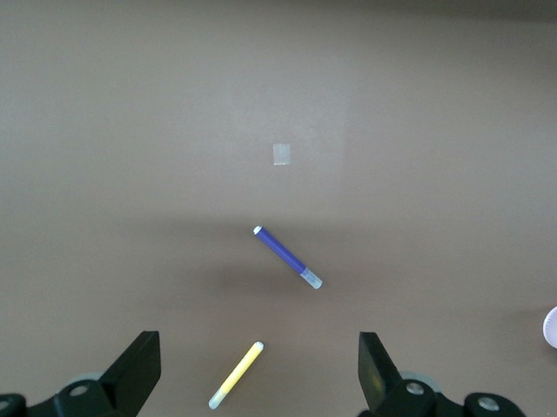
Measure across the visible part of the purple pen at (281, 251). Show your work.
True span ≈ 13.5 cm
Endpoints: (255, 227), (319, 286)
Span in pixels = √((319 - 255)² + (286 - 227)²) = 87 px
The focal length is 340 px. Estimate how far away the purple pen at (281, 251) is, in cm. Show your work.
Depth = focal length × true span / span in pixels = 340 × 13.5 / 87 = 52.8 cm
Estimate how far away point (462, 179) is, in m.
0.509
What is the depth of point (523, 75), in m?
0.491
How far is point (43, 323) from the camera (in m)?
0.517
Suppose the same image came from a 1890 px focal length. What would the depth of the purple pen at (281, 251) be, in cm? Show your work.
Depth = focal length × true span / span in pixels = 1890 × 13.5 / 87 = 293.3 cm
